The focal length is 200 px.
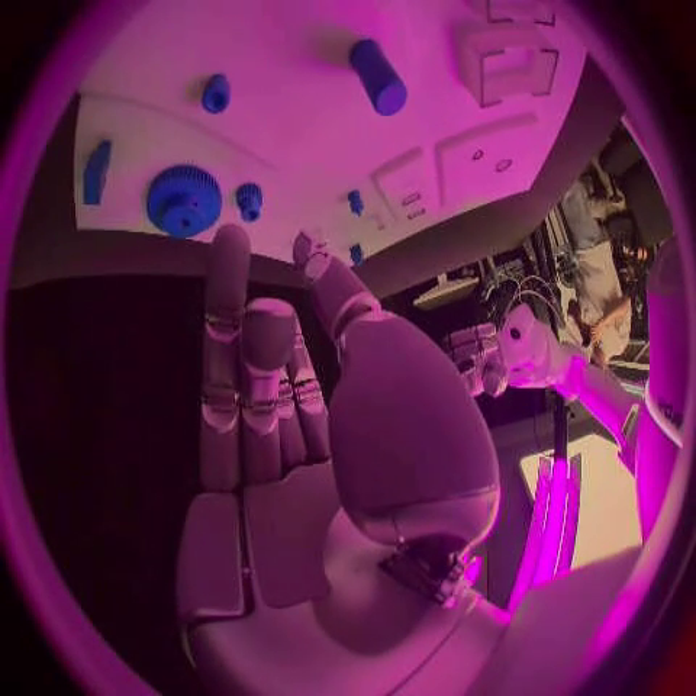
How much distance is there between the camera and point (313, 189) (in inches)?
6.20

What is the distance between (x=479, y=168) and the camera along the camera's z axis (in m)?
0.149

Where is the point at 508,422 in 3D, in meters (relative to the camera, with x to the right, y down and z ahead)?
(2.173, 0.789, 1.948)

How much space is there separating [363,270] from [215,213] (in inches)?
12.62

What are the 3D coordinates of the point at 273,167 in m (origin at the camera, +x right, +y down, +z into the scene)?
(-0.053, -0.110, 0.120)

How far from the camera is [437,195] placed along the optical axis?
0.643 feet

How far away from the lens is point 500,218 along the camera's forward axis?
0.273 metres

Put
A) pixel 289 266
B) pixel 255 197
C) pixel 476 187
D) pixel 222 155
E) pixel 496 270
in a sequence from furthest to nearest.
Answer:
pixel 496 270 > pixel 289 266 > pixel 476 187 > pixel 255 197 > pixel 222 155

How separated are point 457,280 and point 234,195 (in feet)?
5.462

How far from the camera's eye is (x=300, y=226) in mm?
207

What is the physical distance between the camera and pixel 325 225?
8.65 inches

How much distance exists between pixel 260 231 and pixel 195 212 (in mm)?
88

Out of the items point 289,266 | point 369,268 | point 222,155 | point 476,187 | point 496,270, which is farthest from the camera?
point 496,270

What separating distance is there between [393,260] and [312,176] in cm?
28.8

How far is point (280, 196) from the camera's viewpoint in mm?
152

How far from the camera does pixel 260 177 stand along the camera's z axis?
0.125 meters

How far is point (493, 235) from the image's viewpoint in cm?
34.8

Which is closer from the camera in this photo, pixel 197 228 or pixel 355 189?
pixel 197 228

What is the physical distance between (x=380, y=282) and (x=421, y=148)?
15.20 inches

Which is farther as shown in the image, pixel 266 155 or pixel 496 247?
pixel 496 247

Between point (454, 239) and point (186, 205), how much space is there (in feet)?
1.416

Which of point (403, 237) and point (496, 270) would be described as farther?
point (496, 270)

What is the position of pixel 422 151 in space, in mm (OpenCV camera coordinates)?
(72, -141, 133)
